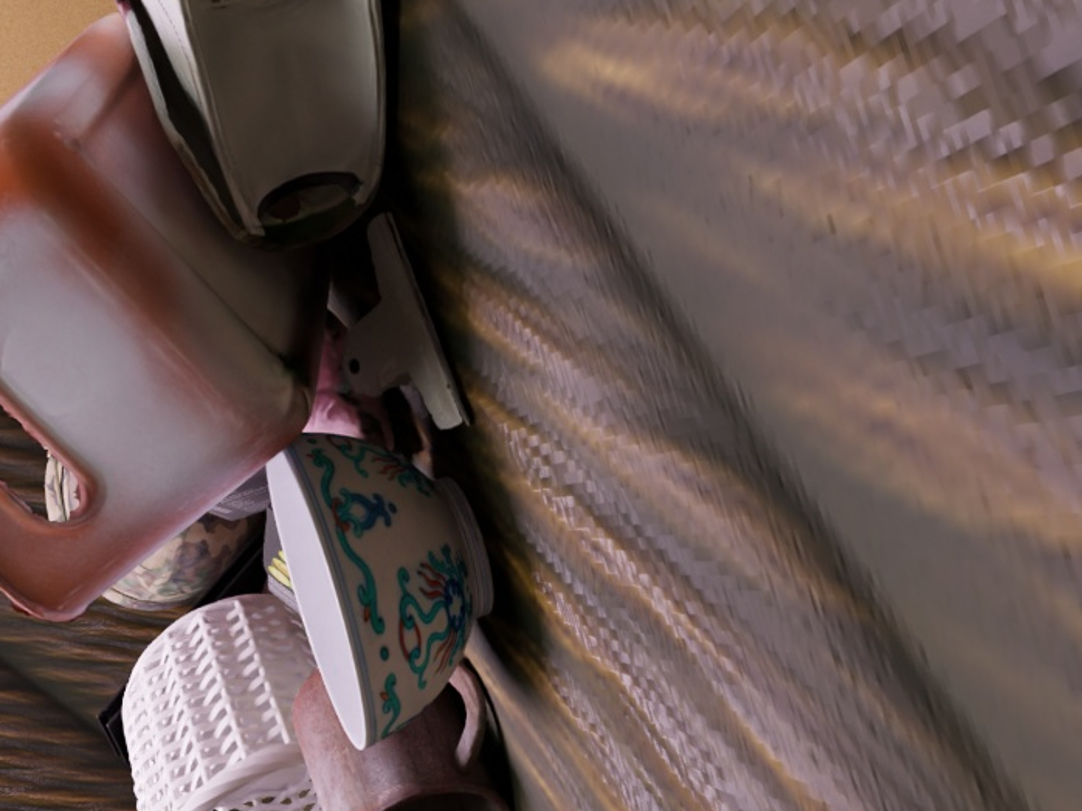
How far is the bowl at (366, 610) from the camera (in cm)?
63.7
